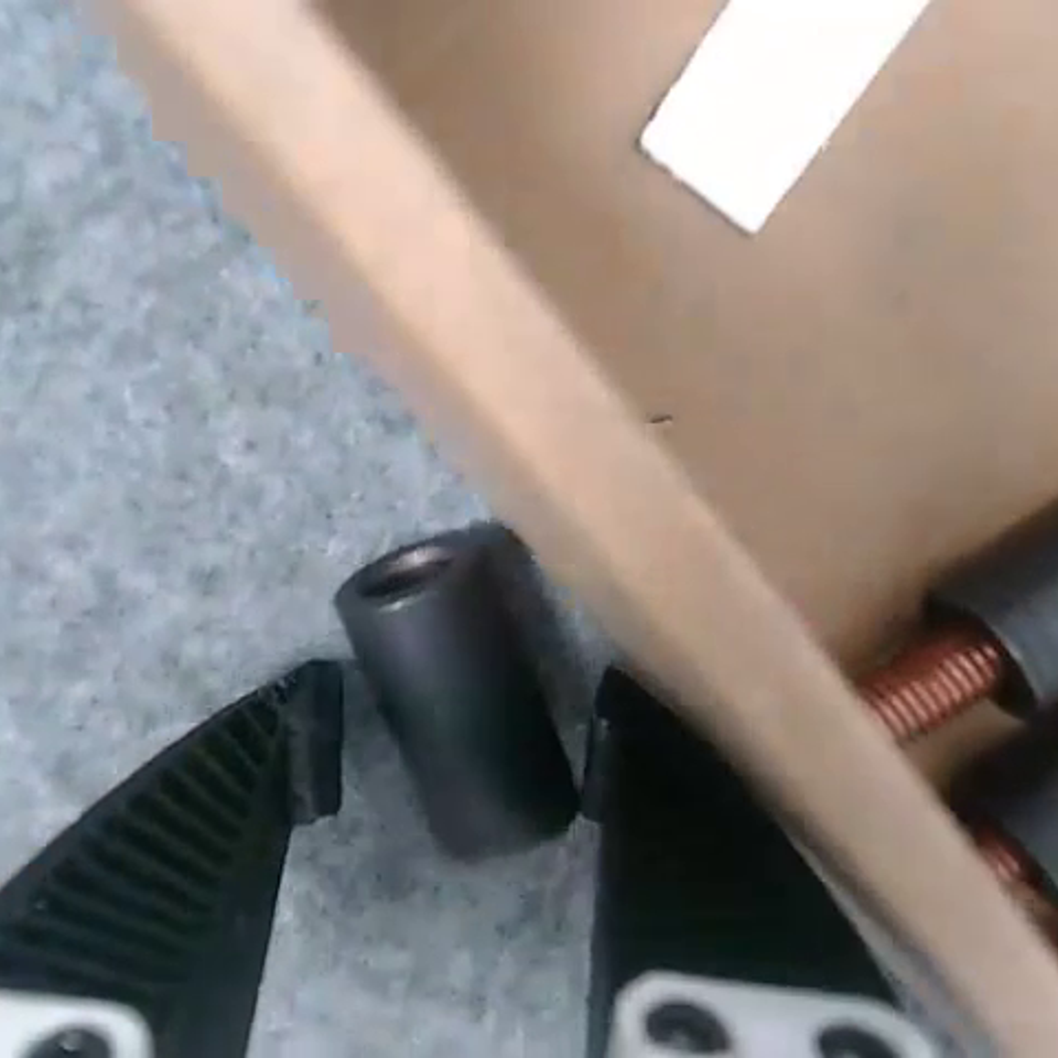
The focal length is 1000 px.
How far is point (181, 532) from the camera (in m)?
0.12
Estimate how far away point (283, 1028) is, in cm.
13.4
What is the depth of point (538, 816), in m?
0.12
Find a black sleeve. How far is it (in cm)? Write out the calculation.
Position in the image: (455, 706)
Edges: (417, 543), (497, 854)
Apparent size = sqrt((497 - 417)**2 + (854 - 543)**2) = 321 px
True size ~ 3.7 cm
Depth = focal length * true size / apparent size = 1000 * 3.7 / 321 = 11.5 cm
